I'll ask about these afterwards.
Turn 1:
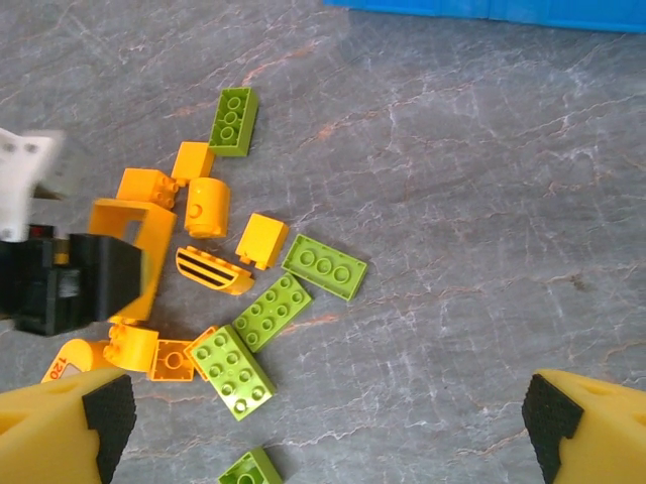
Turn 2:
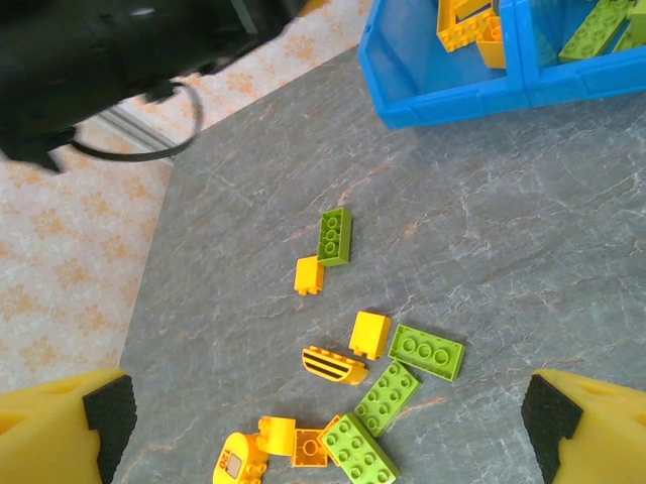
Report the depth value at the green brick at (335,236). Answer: 45 centimeters
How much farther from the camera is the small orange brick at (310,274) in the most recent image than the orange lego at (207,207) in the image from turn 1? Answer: 12 centimeters
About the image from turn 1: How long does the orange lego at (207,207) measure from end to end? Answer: 5 centimeters
